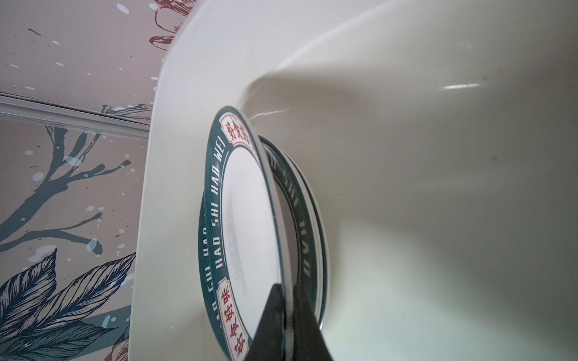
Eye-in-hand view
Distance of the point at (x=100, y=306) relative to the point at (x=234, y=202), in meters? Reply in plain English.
The real-world distance between the point at (x=234, y=202) and the point at (x=100, y=306) is approximately 0.635 m.
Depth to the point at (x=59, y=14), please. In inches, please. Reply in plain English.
The point at (x=59, y=14) has a depth from the camera of 9.1 in.
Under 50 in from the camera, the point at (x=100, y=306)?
Yes
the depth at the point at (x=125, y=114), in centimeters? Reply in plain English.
The point at (x=125, y=114) is at a depth of 51.1 cm.
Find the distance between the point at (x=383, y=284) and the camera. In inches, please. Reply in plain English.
The point at (x=383, y=284) has a depth from the camera of 4.3 in.
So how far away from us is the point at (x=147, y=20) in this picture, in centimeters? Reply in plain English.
Measured from the camera, the point at (x=147, y=20) is 23.3 cm away.
